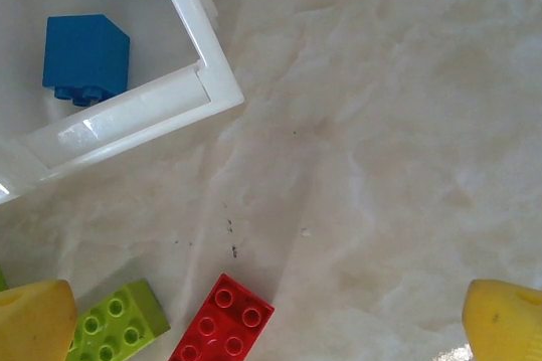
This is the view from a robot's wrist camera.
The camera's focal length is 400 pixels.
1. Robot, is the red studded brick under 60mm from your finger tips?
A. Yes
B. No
B
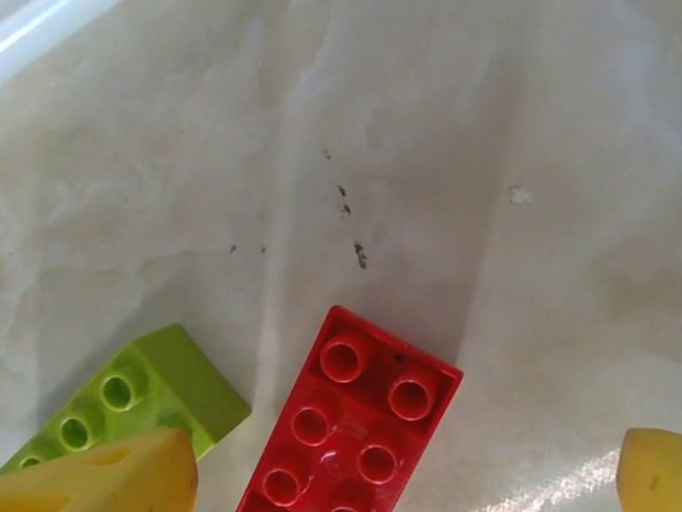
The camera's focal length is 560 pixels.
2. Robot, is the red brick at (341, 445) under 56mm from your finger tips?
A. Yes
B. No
A
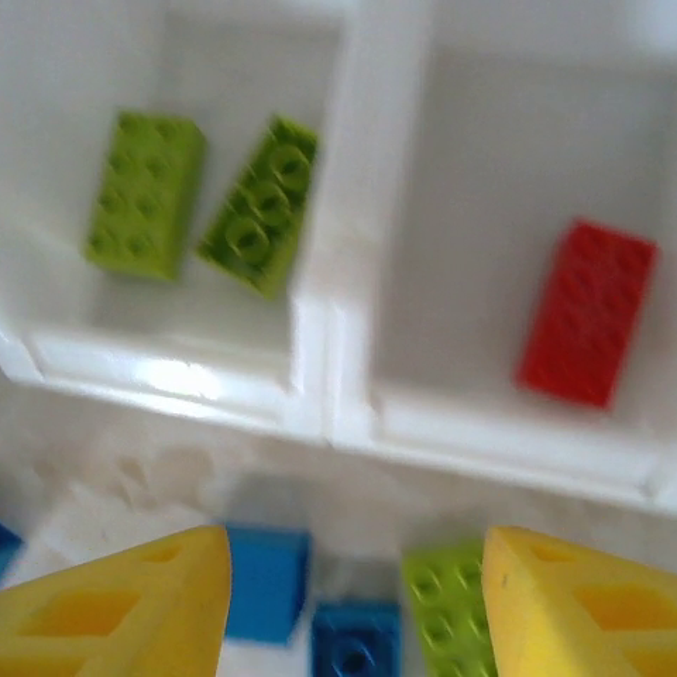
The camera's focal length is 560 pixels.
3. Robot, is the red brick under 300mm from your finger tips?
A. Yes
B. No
A
